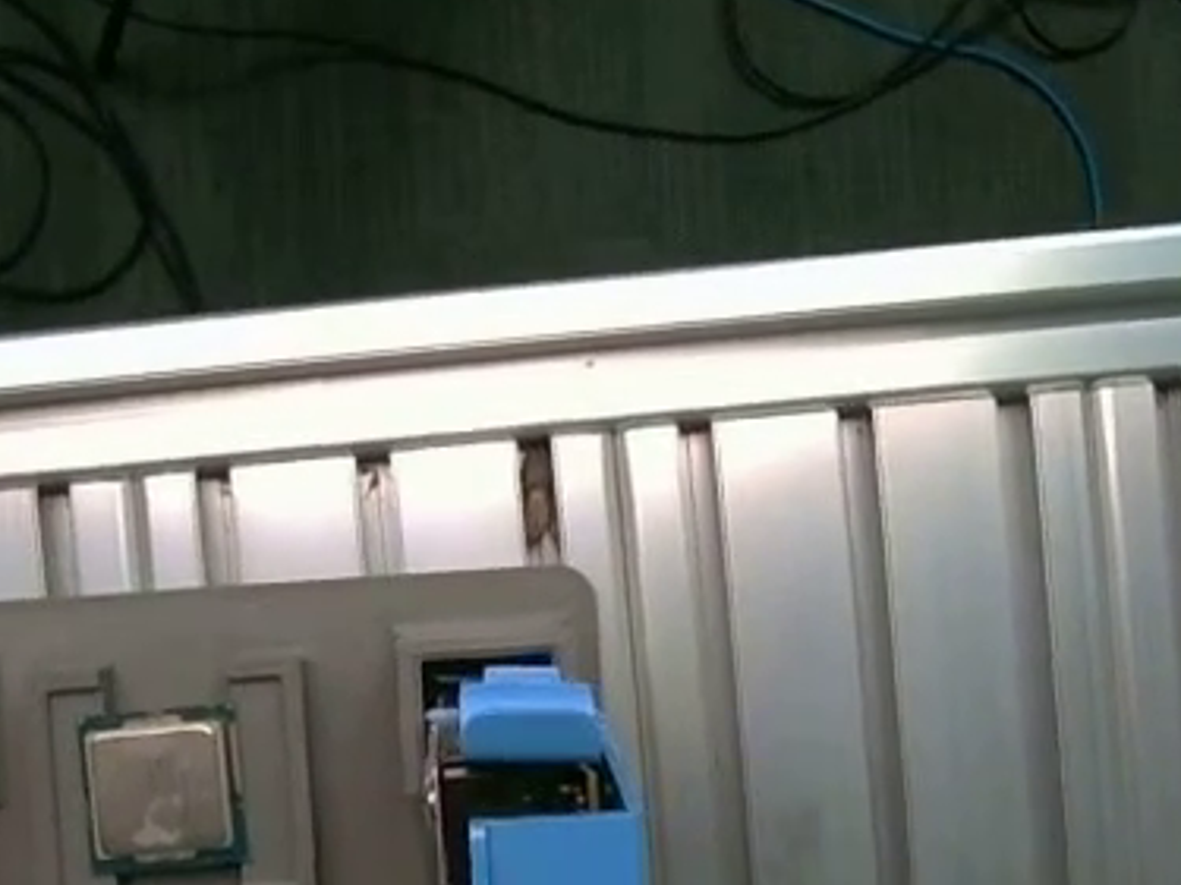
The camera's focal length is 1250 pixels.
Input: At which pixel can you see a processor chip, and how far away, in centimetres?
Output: (159, 792), 29.0 centimetres
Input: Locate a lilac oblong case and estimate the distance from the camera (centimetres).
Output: Not found
